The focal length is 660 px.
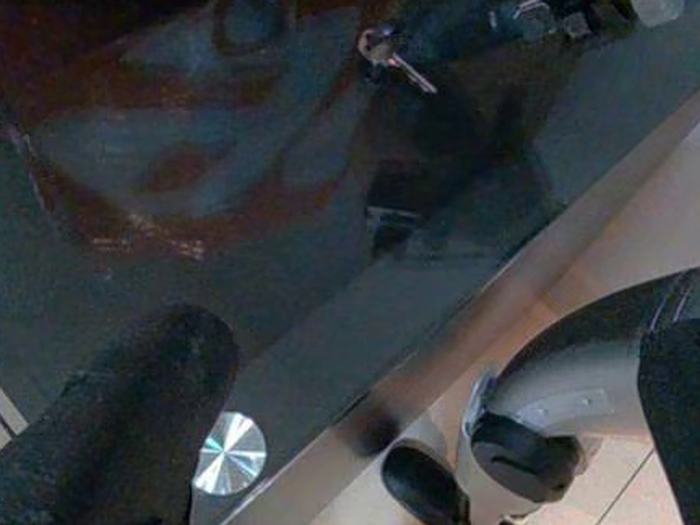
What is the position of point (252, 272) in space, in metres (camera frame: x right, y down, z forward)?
(-0.036, 0.004, 0.247)

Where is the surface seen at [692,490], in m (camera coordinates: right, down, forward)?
(0.045, 0.030, 0.083)

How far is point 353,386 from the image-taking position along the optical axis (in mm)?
231

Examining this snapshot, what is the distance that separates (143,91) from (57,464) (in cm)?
24.1

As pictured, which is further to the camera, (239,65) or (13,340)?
(239,65)

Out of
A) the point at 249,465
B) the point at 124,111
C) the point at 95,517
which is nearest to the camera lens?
the point at 95,517

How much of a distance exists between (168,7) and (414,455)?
0.558m

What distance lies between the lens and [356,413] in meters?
0.246

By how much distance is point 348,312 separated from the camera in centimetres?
24.4

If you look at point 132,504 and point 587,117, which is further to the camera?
point 587,117

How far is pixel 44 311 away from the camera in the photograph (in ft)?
0.763

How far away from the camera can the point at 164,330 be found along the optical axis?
8.7 centimetres

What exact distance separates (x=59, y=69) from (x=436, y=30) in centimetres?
15.9

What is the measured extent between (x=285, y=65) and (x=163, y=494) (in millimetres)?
244

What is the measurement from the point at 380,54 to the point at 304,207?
8.6 cm

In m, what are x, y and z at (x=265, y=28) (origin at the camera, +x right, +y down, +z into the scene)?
(-0.038, -0.104, 0.302)

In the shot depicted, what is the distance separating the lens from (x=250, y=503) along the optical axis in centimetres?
21.2

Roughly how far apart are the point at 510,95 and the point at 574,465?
11.50 inches

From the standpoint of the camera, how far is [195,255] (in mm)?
248

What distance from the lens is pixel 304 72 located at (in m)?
0.293

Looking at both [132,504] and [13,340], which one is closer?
[132,504]

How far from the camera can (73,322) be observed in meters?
0.232

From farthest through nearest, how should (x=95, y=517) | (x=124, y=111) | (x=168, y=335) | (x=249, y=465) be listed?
(x=124, y=111) → (x=249, y=465) → (x=168, y=335) → (x=95, y=517)
